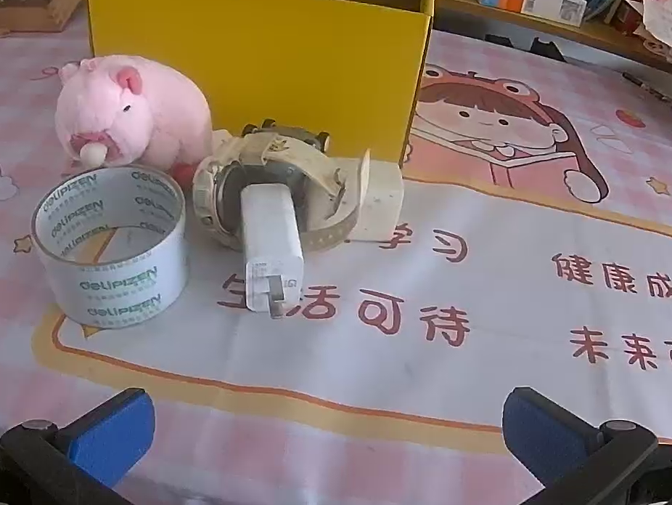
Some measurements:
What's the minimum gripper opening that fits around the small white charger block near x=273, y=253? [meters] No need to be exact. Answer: 0.03
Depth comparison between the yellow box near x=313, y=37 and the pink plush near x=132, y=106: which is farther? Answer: yellow box
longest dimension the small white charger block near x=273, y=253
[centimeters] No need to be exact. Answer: 7
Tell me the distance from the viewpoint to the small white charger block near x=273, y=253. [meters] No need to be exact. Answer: 0.25
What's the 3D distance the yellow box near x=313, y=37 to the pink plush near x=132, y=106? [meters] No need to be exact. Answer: 0.12
